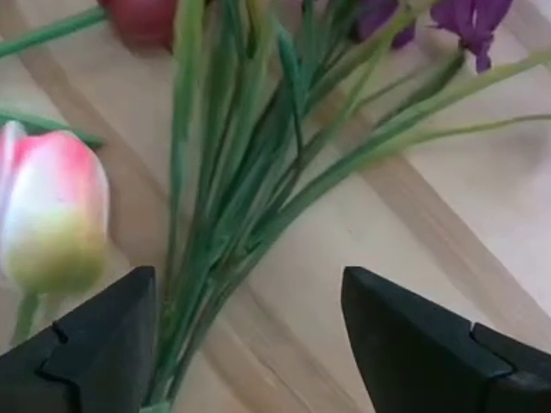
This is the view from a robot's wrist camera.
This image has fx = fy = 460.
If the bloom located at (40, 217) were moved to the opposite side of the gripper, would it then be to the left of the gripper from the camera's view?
no
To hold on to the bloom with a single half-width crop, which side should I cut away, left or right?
right
